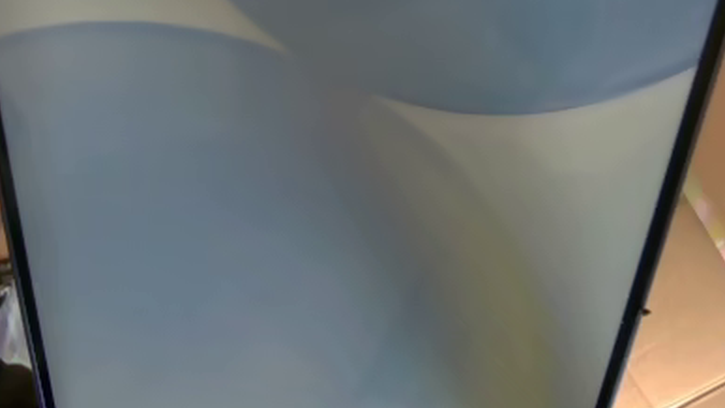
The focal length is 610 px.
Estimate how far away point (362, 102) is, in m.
0.063
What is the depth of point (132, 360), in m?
0.076
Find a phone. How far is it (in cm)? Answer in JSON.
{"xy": [341, 137], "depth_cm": 6.5}
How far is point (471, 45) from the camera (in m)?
0.061
